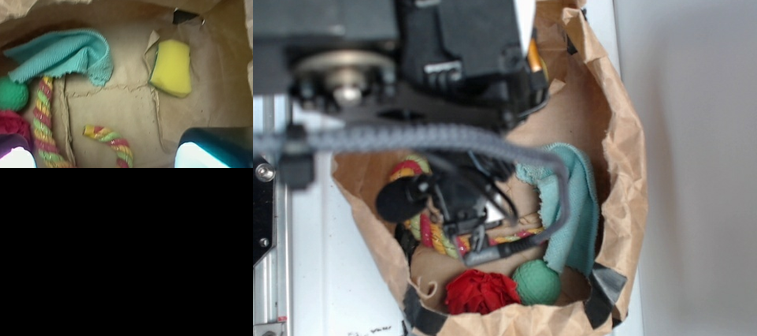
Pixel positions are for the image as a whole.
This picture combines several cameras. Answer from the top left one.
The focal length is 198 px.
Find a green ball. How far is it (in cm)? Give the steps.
Position in the image: (9, 94)
Opposite edges: (2, 109), (14, 82)
Span in the image = sqrt((14 - 2)^2 + (109 - 82)^2) = 30 px
Actual span: about 3.0 cm
Depth = focal length * actual span / span in the image = 198 * 3.0 / 30 = 19.8 cm
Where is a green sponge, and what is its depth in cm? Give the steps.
Position in the image: (172, 67)
Opposite edges: (154, 62), (189, 71)
Span in the image = sqrt((189 - 154)^2 + (71 - 62)^2) = 36 px
Actual span: about 4.0 cm
Depth = focal length * actual span / span in the image = 198 * 4.0 / 36 = 22.0 cm
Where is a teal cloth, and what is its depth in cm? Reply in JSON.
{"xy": [67, 56], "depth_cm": 21.9}
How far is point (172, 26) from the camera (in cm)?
24.9
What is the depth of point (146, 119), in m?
0.236
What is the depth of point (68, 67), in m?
0.211
